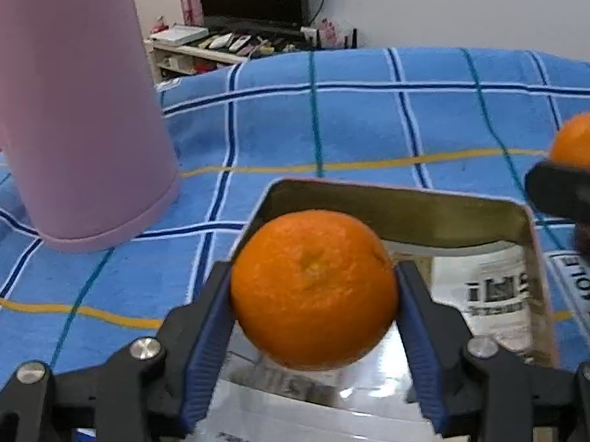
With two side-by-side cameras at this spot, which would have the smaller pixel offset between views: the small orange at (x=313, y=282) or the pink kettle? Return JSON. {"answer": "the pink kettle"}
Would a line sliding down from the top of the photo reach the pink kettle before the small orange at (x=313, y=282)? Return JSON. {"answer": "yes"}
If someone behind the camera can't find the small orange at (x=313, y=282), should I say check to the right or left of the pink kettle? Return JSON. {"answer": "right"}
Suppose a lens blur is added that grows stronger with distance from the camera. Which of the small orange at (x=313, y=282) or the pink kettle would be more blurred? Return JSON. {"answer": "the pink kettle"}
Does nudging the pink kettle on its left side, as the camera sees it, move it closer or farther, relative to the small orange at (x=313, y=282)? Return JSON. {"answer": "closer"}
